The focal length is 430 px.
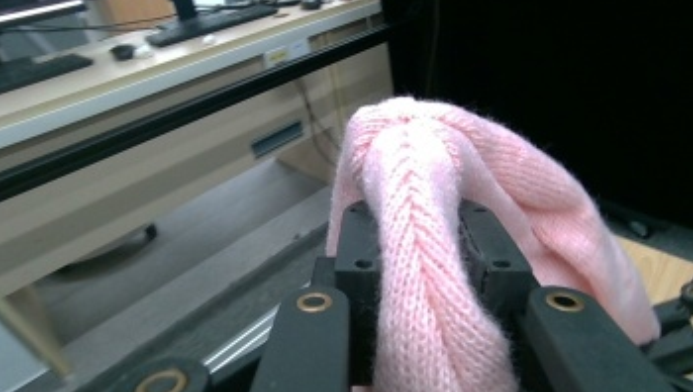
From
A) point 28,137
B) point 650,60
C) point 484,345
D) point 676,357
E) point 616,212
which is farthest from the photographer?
point 616,212

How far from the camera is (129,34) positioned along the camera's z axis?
1544 millimetres

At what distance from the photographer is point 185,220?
6.036 feet

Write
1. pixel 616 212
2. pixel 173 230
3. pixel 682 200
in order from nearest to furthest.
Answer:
pixel 682 200 → pixel 616 212 → pixel 173 230

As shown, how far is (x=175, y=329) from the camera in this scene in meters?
1.36

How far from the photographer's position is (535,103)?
1.41 metres

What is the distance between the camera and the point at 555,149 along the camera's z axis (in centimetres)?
144.5

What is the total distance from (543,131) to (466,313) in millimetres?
1537

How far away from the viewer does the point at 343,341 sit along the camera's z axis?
6.3cm

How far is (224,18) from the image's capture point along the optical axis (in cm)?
146.9

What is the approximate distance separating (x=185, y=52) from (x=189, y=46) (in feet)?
0.20

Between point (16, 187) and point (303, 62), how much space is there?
652 mm

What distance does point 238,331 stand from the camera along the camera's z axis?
131.1 centimetres

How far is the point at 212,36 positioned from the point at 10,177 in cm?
69.8

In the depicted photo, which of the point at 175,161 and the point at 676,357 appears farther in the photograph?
the point at 175,161

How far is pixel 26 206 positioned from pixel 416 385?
1.30 m

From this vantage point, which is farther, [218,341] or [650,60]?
[218,341]

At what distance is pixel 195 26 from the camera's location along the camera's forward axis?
1.42 meters

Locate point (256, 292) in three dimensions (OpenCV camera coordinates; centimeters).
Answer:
(-29.5, 31.9, 143.3)

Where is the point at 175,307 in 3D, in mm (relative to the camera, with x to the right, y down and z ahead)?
(-561, 369, 1433)

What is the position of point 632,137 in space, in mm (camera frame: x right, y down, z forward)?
(852, -174, 1229)

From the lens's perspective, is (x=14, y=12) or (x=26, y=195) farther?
(x=14, y=12)

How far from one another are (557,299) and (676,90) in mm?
1342
